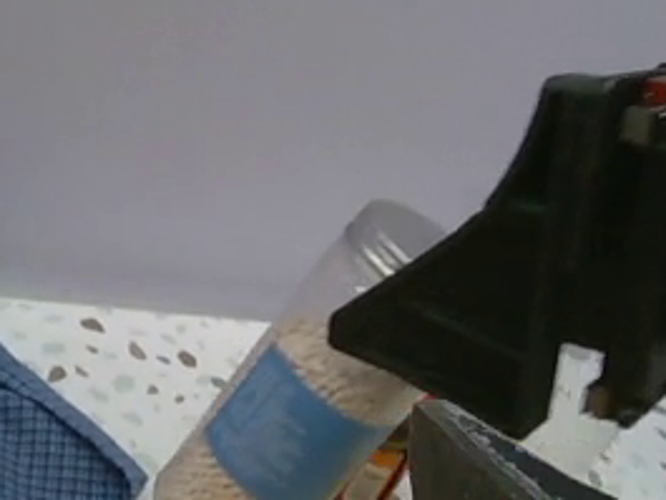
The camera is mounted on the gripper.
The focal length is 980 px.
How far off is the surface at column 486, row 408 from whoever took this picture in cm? Judging by eye, the surface at column 486, row 408 is 29.5 cm from the camera.
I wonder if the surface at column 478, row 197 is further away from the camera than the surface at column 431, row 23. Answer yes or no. Yes.
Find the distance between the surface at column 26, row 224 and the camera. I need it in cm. The surface at column 26, row 224 is at a depth of 73.5 cm.
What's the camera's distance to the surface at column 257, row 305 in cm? Looking through the camera, the surface at column 257, row 305 is about 86.6 cm away.
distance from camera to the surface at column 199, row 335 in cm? The photo places the surface at column 199, row 335 at a depth of 78.2 cm.
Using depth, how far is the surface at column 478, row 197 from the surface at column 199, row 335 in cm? The distance of the surface at column 478, row 197 from the surface at column 199, row 335 is about 27.5 cm.
